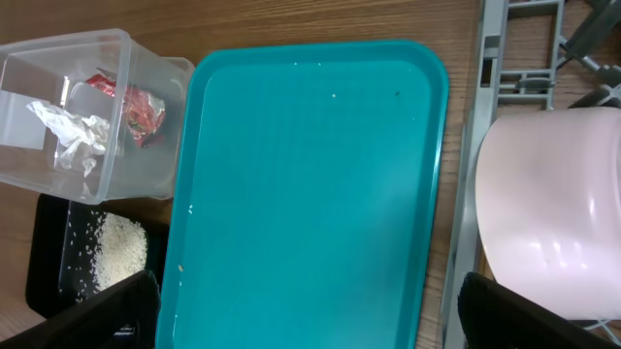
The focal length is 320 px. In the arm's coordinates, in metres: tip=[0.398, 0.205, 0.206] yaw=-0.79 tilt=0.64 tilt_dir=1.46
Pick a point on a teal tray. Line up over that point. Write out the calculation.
Teal tray: at (310, 184)
Going straight down, the gripper lands at: (406, 223)
Offset right in the image: about -0.096 m
Offset up in the image: about 0.035 m
Image right, in the arm's axes = (cos(yaw), sin(yaw)) = (cos(-0.79), sin(-0.79)) = (0.704, -0.710)
Image up, in the arm's axes = (-sin(yaw), cos(yaw)) = (0.710, 0.704)
Move = offset right * image right + offset up * image up = -0.096 * (0.704, -0.710) + 0.035 * (0.710, 0.704) = (-0.043, 0.093) m
Target = tip + move = (0.398, 0.205) + (-0.043, 0.093) = (0.355, 0.298) m
Length of the move = sqrt((-0.043)^2 + 0.093^2) = 0.102 m
Already lined up (within 0.02 m)? 0.102 >= 0.02, so no
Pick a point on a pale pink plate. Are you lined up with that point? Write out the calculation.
Pale pink plate: at (553, 223)
Going straight down, the gripper lands at: (406, 223)
Offset right in the image: about 0.080 m
Offset up in the image: about 0.015 m
Image right, in the arm's axes = (cos(yaw), sin(yaw)) = (cos(-0.79), sin(-0.79)) = (0.704, -0.710)
Image up, in the arm's axes = (-sin(yaw), cos(yaw)) = (0.710, 0.704)
Move = offset right * image right + offset up * image up = 0.080 * (0.704, -0.710) + 0.015 * (0.710, 0.704) = (0.067, -0.046) m
Target = tip + move = (0.398, 0.205) + (0.067, -0.046) = (0.465, 0.159) m
Length of the move = sqrt(0.067^2 + (-0.046)^2) = 0.081 m
Lined up (within 0.02 m)? 0.081 >= 0.02, so no
